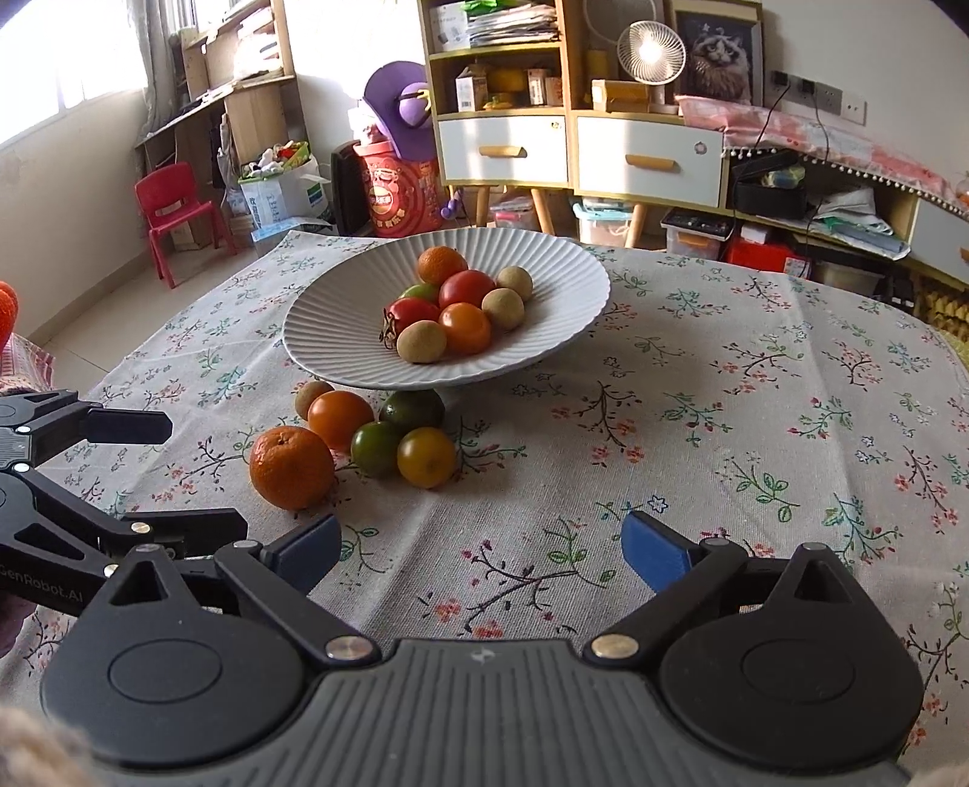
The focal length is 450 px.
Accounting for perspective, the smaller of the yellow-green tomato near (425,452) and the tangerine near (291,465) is the yellow-green tomato.
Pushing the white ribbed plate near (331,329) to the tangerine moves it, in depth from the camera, closer
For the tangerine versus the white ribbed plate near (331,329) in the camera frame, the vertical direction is down.
